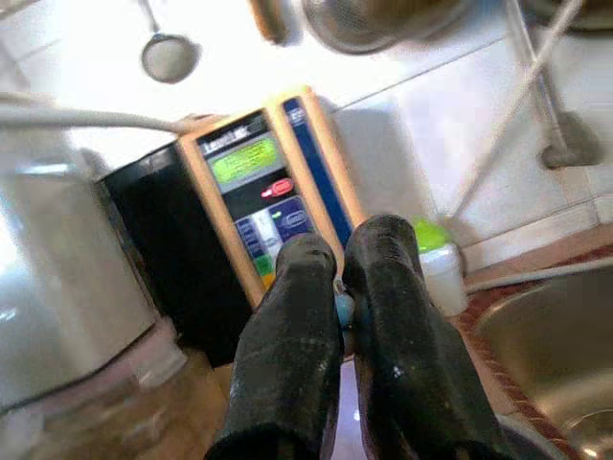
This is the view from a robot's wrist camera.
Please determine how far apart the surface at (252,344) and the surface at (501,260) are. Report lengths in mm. Approximately 527 mm.
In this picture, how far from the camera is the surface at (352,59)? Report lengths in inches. Approximately 19.4 in.
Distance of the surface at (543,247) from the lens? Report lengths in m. Approximately 0.504 m.
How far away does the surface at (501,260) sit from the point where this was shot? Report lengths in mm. Approximately 515 mm.
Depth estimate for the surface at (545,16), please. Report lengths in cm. Approximately 44.6 cm.
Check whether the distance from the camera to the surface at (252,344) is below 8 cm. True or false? True.
